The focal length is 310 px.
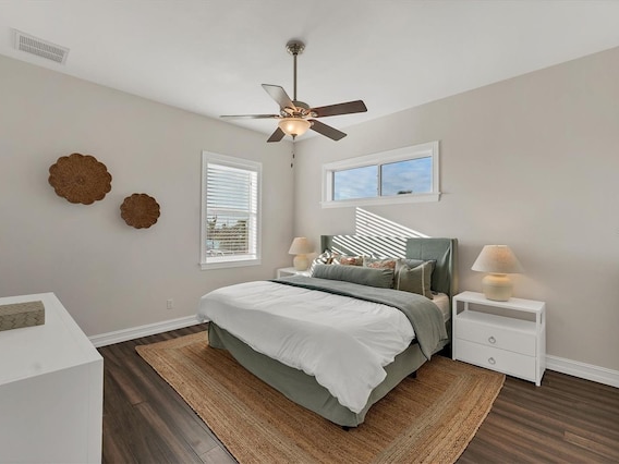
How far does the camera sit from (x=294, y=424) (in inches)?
81.1

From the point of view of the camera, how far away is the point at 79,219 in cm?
324

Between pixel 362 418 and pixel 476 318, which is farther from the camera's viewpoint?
pixel 476 318

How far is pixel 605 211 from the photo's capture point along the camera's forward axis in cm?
270

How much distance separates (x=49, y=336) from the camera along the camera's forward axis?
4.32ft

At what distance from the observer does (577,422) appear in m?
2.13

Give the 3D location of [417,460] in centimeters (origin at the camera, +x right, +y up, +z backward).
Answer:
(61, -129, -177)

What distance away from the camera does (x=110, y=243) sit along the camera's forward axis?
3451mm

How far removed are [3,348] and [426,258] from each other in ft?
11.6

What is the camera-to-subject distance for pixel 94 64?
2962 mm

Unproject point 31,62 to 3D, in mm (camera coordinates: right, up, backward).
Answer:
(-2646, 1610, -2932)

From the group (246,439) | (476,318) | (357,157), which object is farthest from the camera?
(357,157)

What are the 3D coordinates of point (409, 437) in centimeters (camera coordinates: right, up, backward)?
(62, -128, -195)

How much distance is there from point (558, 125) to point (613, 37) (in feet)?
2.32

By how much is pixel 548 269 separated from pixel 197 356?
11.4 ft

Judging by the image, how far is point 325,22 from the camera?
2341mm

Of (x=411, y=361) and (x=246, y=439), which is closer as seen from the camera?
(x=246, y=439)

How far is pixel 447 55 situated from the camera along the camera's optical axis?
109 inches

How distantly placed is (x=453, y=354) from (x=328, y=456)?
1879 millimetres

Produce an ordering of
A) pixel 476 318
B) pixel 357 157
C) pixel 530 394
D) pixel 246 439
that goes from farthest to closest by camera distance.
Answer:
pixel 357 157, pixel 476 318, pixel 530 394, pixel 246 439

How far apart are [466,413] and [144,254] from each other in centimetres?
359

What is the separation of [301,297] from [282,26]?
2.25 m

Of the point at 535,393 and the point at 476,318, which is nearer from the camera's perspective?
the point at 535,393
